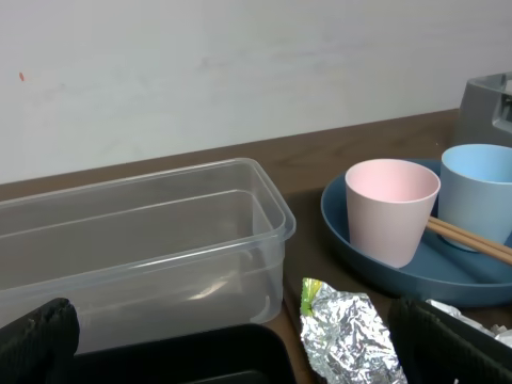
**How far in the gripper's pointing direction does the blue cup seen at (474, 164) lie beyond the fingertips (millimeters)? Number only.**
238

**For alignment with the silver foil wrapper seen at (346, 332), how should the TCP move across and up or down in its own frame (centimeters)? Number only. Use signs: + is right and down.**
8.1, 12.2

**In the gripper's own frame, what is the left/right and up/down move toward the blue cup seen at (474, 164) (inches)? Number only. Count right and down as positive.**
9.2, 1.9

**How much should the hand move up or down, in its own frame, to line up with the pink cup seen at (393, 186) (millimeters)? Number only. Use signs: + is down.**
63

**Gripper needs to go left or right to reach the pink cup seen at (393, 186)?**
right

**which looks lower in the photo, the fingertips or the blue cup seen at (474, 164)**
the fingertips

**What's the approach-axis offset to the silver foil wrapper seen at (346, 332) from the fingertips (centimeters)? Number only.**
10.3

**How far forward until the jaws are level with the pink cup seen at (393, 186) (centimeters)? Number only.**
21.9

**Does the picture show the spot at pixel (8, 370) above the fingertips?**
no

